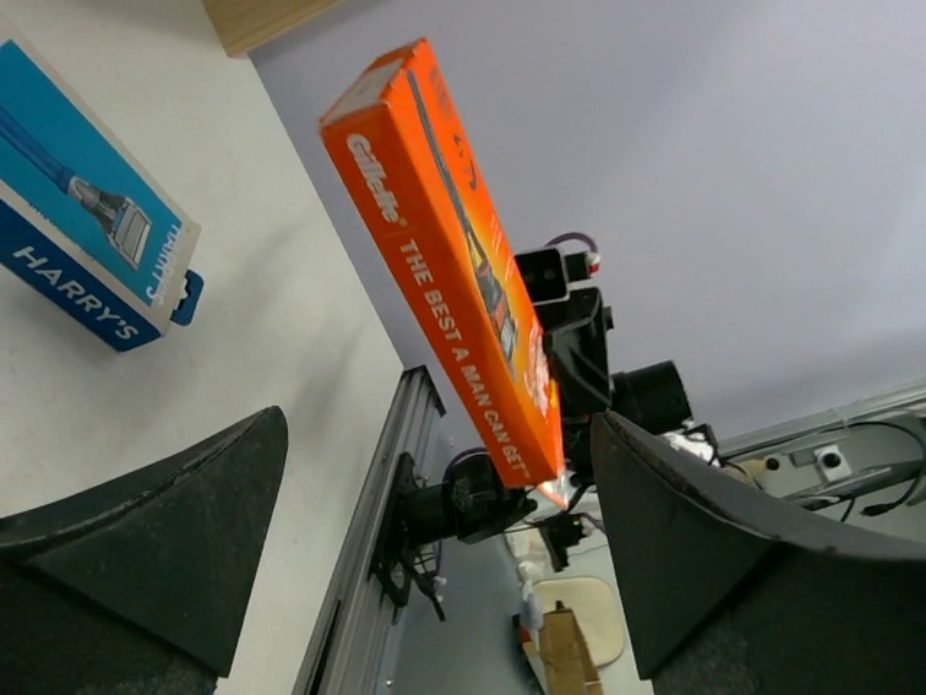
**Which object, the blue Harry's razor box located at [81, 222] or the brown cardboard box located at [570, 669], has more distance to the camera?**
the brown cardboard box

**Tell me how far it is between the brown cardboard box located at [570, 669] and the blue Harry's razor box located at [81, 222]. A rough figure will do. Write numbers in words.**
one hundred thirty-six centimetres

